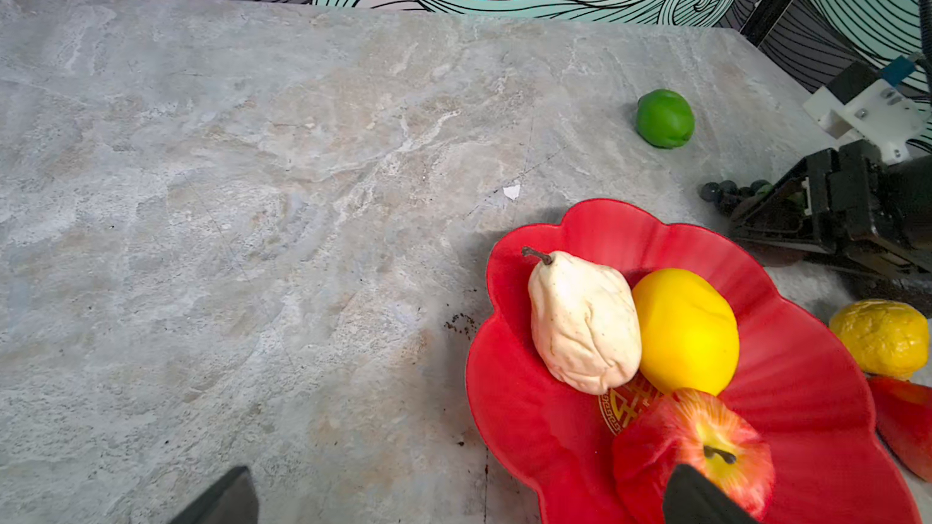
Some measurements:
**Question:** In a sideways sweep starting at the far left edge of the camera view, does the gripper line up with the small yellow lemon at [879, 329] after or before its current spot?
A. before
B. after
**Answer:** B.

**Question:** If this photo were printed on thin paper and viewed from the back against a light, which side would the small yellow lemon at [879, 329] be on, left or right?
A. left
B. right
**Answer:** A.

